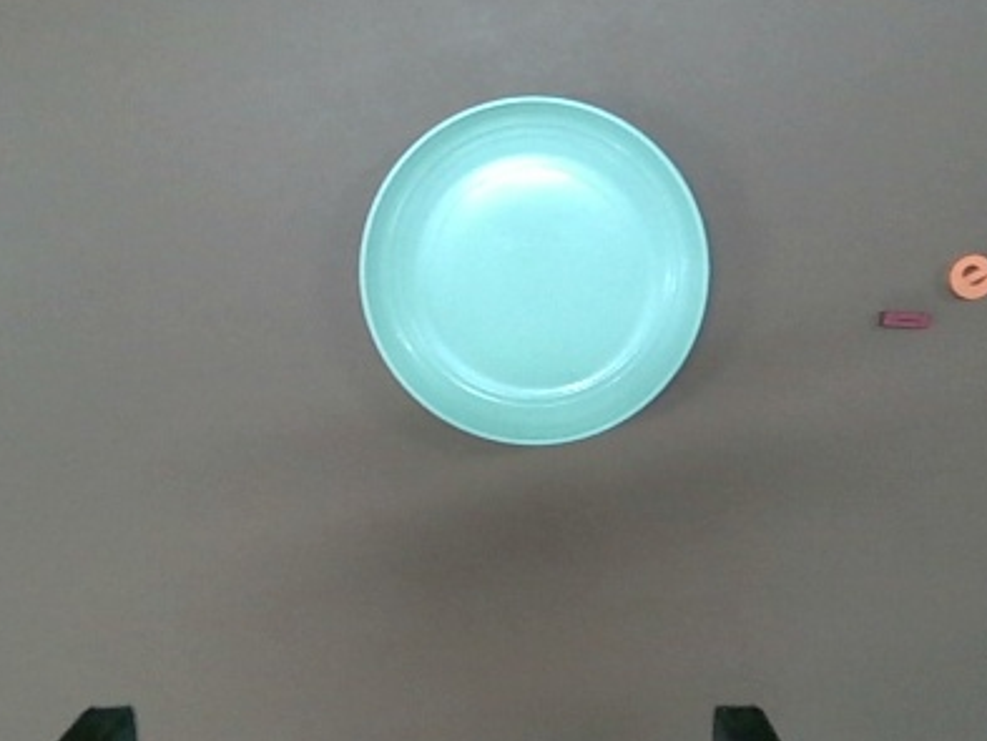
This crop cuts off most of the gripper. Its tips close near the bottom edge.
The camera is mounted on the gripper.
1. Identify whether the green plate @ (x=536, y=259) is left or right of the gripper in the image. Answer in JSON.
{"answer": "right"}
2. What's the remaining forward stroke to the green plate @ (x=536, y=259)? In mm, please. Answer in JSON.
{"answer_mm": 412}
